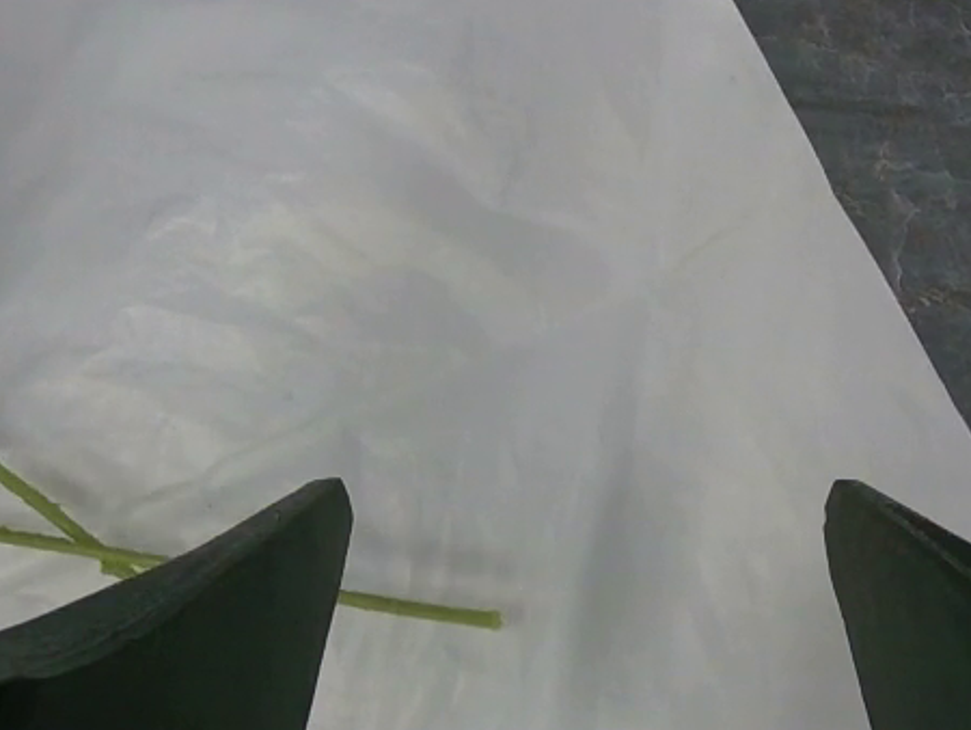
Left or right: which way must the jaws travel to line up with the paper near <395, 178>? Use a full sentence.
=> To reach the paper near <395, 178>, the hand has to go left.
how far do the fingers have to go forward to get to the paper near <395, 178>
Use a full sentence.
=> Depth-wise, along the approach, the paper near <395, 178> lies in front of the fingers by 20.1 centimetres.
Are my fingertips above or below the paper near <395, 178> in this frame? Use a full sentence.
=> The fingertips appear below the paper near <395, 178> in the frame.
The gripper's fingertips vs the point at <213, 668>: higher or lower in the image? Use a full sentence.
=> In the image, the gripper's fingertips appear higher than the point at <213, 668>.
